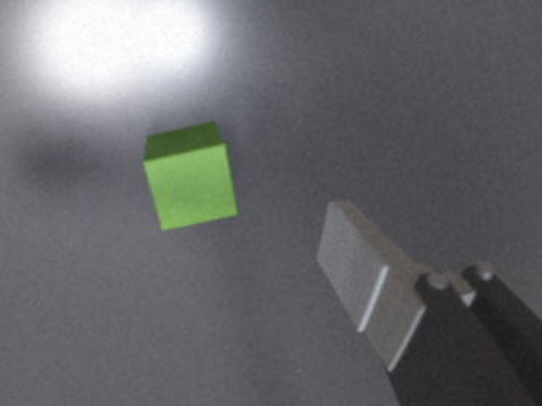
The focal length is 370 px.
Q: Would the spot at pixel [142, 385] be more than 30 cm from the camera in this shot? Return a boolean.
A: False
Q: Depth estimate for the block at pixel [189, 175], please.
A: 11.3 cm.
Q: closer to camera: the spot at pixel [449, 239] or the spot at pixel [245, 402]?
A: The spot at pixel [449, 239] is in front.
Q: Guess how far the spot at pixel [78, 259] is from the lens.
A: 14.7 cm from the camera.
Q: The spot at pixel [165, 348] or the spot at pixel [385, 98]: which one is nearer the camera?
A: It looks like the spot at pixel [385, 98] is nearer.
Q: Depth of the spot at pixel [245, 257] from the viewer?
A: The camera is 16.7 cm from the spot at pixel [245, 257].
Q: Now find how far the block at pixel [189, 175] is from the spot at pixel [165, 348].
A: About 11.9 cm.
